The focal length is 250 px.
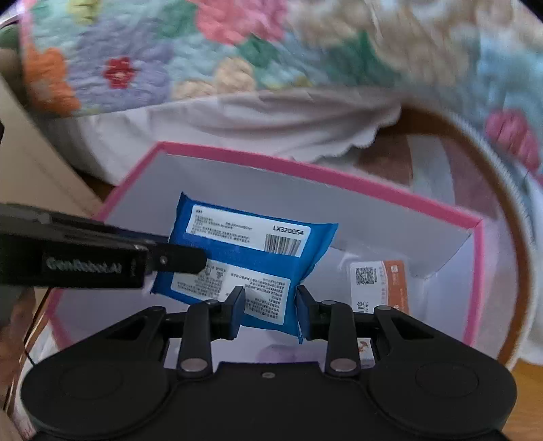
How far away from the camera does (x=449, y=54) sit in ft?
0.266

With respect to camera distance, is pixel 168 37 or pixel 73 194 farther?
pixel 73 194

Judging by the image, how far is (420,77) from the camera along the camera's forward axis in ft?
0.379

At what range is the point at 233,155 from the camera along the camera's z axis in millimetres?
191

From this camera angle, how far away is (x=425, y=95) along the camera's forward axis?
130 mm

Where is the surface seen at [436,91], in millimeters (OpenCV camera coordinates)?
(107, -92, 117)

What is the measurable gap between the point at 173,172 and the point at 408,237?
228mm

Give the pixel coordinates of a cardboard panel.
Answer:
[20, 159]

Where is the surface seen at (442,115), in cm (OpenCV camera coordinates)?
(12.5, -8.5, 13.6)

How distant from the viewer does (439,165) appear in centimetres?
18.6

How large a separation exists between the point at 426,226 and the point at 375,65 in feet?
0.378

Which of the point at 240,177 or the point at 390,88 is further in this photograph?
the point at 240,177

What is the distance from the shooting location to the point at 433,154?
0.190 meters

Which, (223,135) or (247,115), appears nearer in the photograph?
(247,115)

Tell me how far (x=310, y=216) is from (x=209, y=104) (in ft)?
0.538

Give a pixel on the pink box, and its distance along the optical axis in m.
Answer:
[475,271], 0.111 m

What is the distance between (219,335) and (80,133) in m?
0.402

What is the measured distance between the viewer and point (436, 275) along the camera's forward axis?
182 millimetres

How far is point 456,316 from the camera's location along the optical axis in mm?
117
